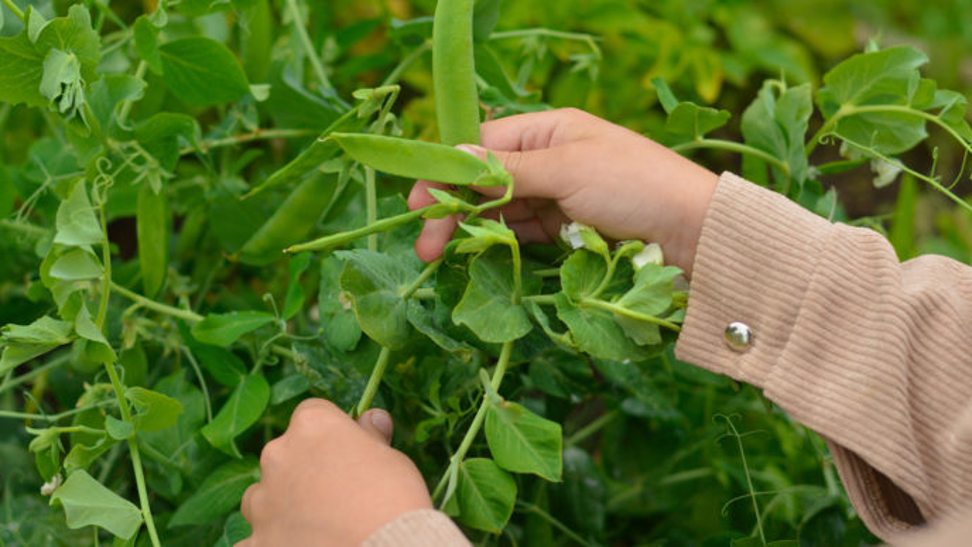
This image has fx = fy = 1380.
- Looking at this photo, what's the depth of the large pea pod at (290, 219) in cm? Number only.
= 68.7
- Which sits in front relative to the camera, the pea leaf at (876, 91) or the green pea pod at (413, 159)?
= green pea pod
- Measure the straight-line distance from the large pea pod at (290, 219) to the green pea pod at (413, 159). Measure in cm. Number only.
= 12.7
